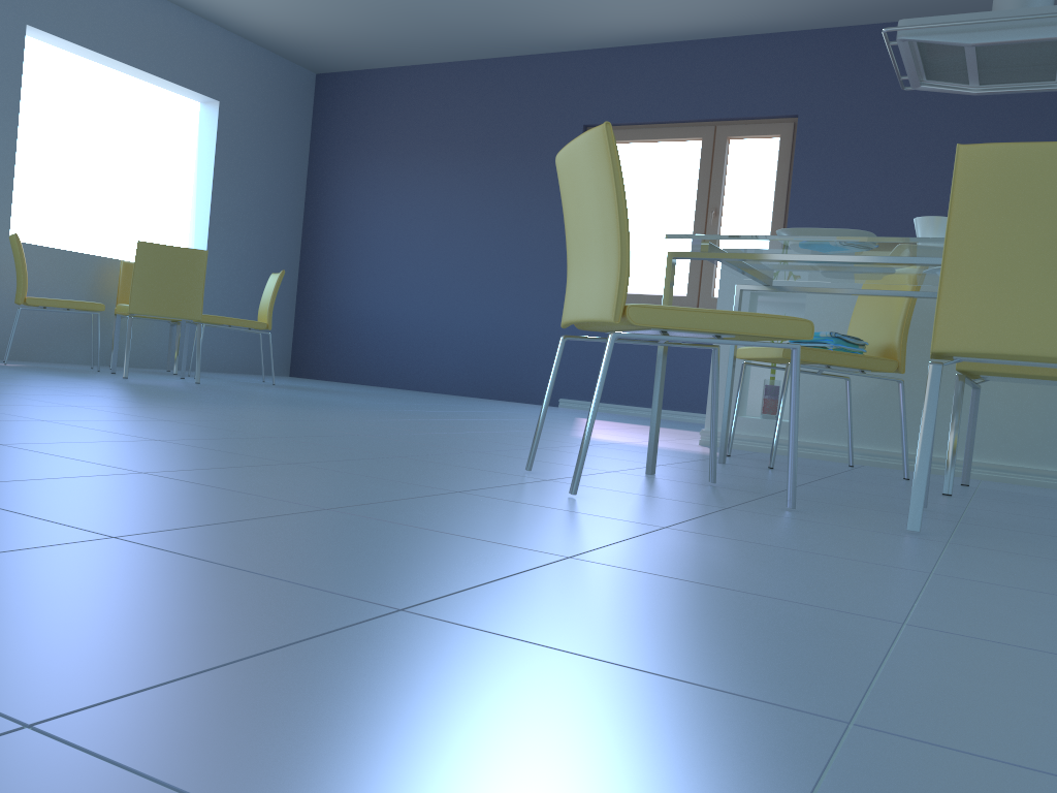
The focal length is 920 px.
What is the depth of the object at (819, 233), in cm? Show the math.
Opposite edges: (776, 231), (874, 233)
Actual span ≈ 23.4 cm
Span in pixels = √((874 − 776)² + (233 − 231)²) = 98 px
Distance from the camera = focal length × actual span ÷ span in pixels = 920 × 23.4 ÷ 98 = 219.7 cm
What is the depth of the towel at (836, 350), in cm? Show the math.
Opposite edges: (814, 348), (864, 353)
Actual span ≈ 16.4 cm
Span in pixels = √((864 − 814)² + (353 − 348)²) = 50 px
Distance from the camera = focal length × actual span ÷ span in pixels = 920 × 16.4 ÷ 50 = 301.8 cm
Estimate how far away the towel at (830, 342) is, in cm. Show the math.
Opposite edges: (796, 341), (865, 348)
Actual span ≈ 22.7 cm
Span in pixels = √((865 − 796)² + (348 − 341)²) = 69 px
Distance from the camera = focal length × actual span ÷ span in pixels = 920 × 22.7 ÷ 69 = 302.7 cm
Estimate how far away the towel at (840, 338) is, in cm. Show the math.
Opposite edges: (814, 336), (867, 342)
Actual span ≈ 17.6 cm
Span in pixels = √((867 − 814)² + (342 − 336)²) = 53 px
Distance from the camera = focal length × actual span ÷ span in pixels = 920 × 17.6 ÷ 53 = 305.5 cm
